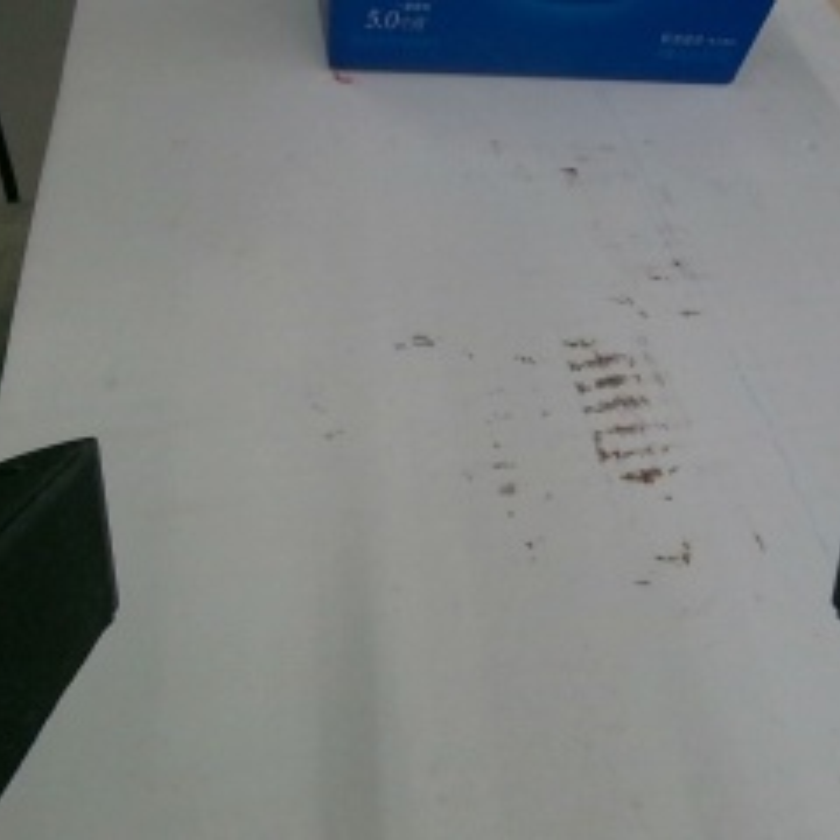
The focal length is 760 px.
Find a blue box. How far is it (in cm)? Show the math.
Location: (547, 40)
Edges: (327, 42), (750, 42)
Span in the image = 750 − 327 = 423 px
Real span ≈ 24.1 cm
Depth = focal length × real span / span in the image = 760 × 24.1 / 423 = 43.3 cm
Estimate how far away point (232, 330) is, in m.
0.309
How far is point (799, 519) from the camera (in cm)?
28.8
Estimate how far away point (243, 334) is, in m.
0.308
